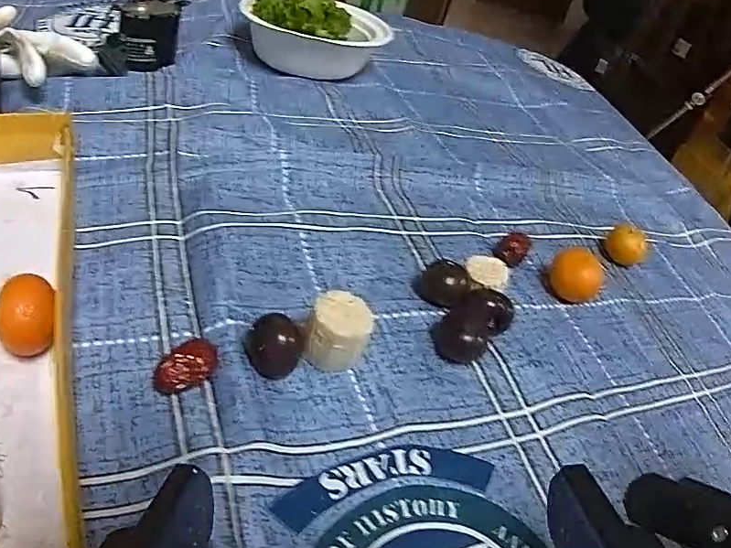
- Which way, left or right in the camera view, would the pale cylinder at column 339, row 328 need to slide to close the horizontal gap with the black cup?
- Left
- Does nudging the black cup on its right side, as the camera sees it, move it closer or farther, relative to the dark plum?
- Farther
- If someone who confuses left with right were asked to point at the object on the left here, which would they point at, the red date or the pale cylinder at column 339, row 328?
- The pale cylinder
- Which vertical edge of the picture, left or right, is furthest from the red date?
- Right
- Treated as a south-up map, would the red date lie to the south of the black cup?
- No
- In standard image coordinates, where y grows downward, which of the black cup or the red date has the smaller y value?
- The black cup
